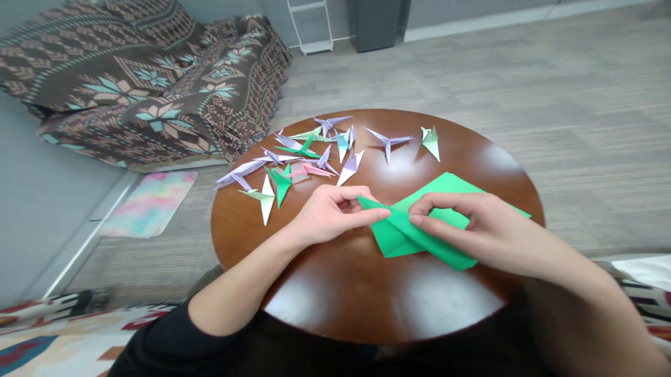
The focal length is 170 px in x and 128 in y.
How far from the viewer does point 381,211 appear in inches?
6.76

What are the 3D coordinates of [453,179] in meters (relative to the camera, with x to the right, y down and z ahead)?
(0.203, -0.023, 0.302)

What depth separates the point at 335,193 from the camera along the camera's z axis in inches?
7.21

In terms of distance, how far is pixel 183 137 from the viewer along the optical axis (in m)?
0.955

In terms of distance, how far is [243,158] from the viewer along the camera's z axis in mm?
390

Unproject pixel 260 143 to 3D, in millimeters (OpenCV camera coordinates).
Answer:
(-206, -154, 419)

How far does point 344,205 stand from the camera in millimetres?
215

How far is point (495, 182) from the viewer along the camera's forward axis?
0.974 ft

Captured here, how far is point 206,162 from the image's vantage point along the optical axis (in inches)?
46.91

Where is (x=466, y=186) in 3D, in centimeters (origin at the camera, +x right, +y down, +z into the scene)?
(21.7, -0.8, 28.9)

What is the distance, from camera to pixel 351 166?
335 mm

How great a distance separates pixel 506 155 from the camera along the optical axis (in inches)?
12.68
